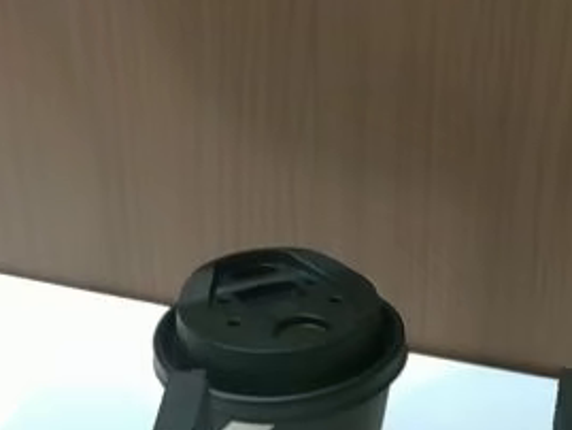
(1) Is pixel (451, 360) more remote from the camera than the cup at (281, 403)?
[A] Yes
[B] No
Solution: A
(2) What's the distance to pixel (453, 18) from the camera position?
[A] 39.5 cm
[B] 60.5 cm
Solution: A
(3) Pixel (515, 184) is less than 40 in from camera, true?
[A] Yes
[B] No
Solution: A
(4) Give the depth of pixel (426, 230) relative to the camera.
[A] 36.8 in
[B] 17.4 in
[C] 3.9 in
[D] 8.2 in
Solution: B
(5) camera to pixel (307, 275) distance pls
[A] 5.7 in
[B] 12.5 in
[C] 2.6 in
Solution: B
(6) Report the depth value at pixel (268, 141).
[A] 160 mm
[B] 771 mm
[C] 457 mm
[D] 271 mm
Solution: C
